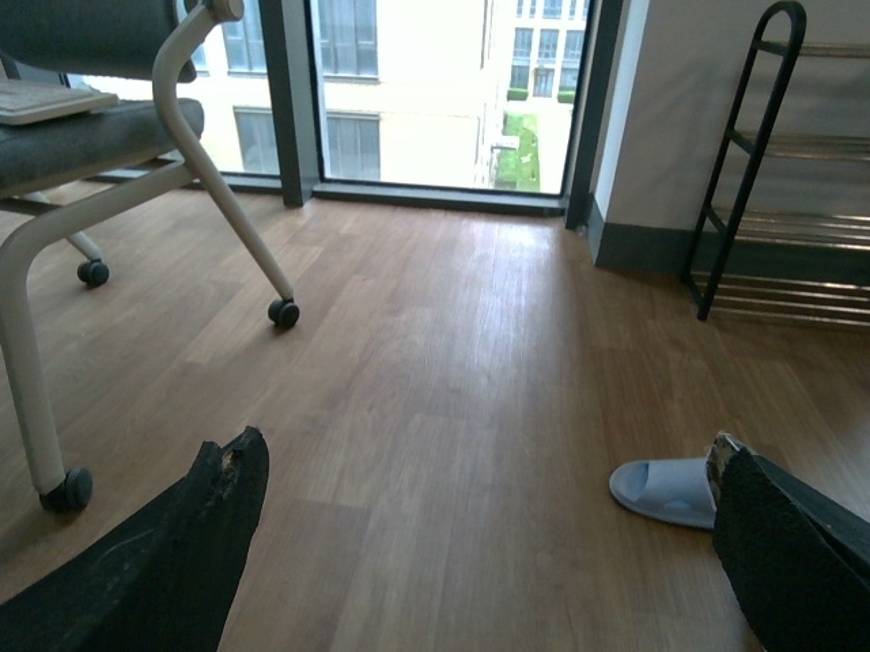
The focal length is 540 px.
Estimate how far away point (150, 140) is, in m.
0.716
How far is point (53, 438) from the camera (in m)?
0.640
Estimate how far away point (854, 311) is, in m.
1.107
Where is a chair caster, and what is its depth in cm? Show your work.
Pixel: (71, 495)
Endpoints: (61, 484), (82, 509)
Span in the image = √((82 − 61)² + (509 − 484)²) = 33 px
Real span ≈ 4.2 cm
Distance = focal length × real span / span in the image = 540 × 4.2 / 33 = 68.7 cm
